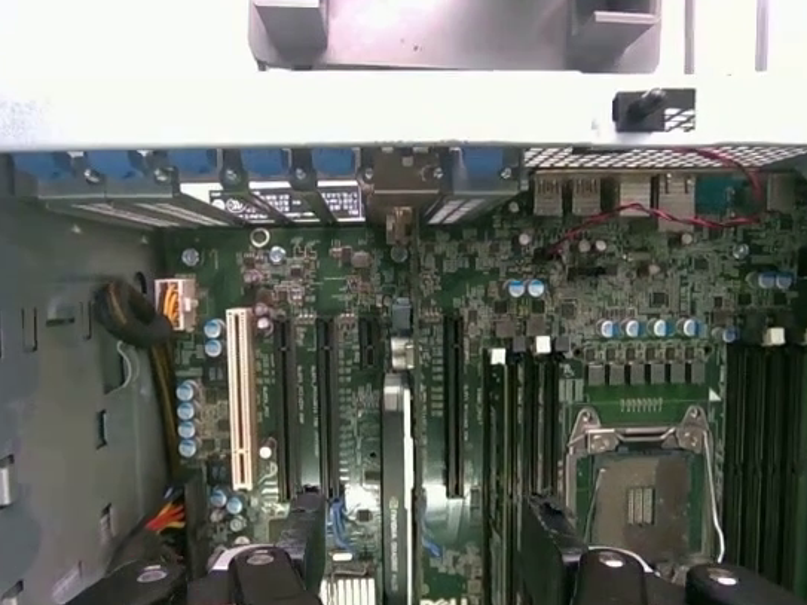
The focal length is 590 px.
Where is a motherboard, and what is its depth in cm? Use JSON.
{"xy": [443, 375], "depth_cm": 28.7}
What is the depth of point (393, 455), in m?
0.219
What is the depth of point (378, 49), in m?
0.292
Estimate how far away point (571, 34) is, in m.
0.287
